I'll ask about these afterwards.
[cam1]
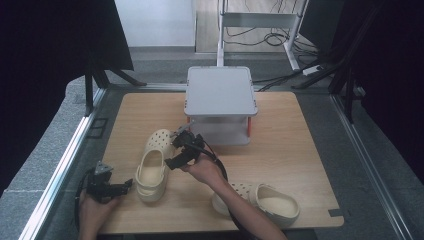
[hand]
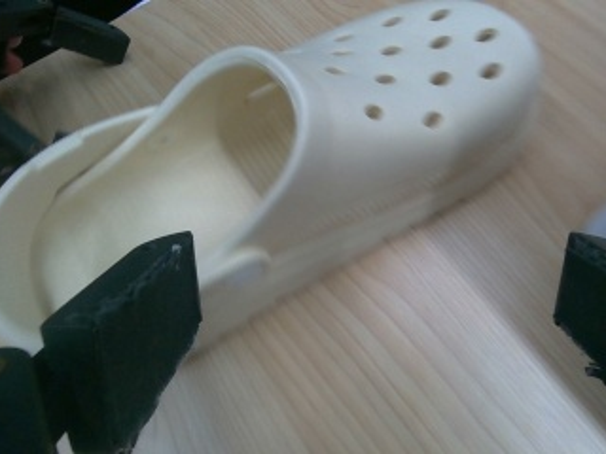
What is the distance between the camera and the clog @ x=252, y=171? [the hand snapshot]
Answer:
8.9 inches
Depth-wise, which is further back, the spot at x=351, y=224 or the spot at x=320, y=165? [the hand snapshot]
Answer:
the spot at x=351, y=224
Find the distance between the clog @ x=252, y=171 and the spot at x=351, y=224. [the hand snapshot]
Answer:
2.7 inches
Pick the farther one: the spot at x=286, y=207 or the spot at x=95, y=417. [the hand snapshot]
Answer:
the spot at x=286, y=207
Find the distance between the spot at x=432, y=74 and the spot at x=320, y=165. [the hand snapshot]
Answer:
3.1 inches
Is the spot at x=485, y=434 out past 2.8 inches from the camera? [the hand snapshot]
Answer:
yes
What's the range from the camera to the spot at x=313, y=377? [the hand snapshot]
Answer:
7.6 inches
